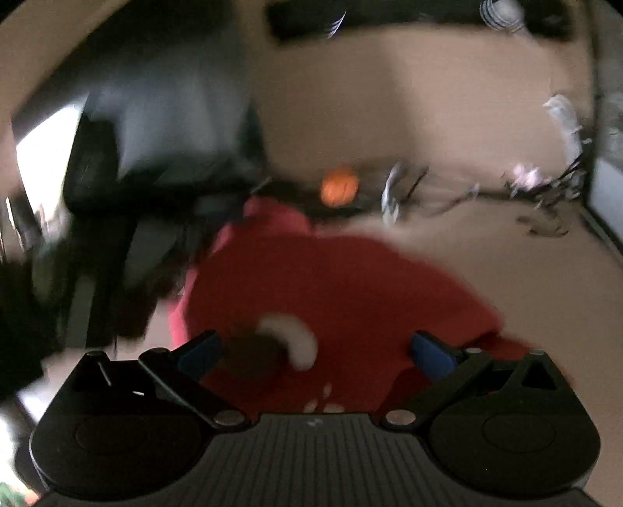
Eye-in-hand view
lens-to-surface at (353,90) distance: 0.41 metres
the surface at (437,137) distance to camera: 0.42 metres
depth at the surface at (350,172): 0.47 metres
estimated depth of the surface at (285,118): 0.46 metres
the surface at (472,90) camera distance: 0.35 metres
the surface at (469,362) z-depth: 0.08 metres
